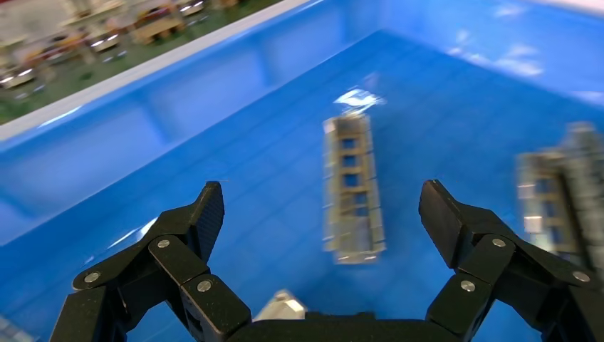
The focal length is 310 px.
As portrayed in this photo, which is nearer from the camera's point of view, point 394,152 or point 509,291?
point 509,291

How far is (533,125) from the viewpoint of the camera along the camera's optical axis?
0.901ft

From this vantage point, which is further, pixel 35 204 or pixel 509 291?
pixel 35 204

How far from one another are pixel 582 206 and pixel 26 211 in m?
0.40

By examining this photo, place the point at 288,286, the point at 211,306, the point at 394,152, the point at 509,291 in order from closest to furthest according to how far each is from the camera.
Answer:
the point at 211,306 → the point at 509,291 → the point at 288,286 → the point at 394,152

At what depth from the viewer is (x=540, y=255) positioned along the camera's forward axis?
0.10 meters

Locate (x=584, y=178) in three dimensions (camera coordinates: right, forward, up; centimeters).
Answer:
(18.5, 20.2, -0.2)

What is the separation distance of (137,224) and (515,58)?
39.9 cm

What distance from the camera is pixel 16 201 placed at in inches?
9.30

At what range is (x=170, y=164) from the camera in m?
0.29

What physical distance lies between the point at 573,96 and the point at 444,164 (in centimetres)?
16.4

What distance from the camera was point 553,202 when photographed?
201 mm

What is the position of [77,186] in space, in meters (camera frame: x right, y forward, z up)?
(-0.190, 0.260, -0.010)

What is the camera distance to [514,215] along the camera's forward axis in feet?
0.72

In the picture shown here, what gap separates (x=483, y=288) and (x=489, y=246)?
23mm

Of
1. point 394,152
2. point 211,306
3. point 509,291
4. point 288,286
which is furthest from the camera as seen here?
point 394,152

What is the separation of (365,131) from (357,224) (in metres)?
0.08

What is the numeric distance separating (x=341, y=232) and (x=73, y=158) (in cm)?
21.9

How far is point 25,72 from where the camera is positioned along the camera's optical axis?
213.8cm

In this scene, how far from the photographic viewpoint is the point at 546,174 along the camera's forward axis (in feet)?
0.70

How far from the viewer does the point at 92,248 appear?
0.24 metres

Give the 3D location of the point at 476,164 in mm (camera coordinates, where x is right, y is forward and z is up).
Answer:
(142, 252, 9)

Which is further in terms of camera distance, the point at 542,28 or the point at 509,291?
the point at 542,28
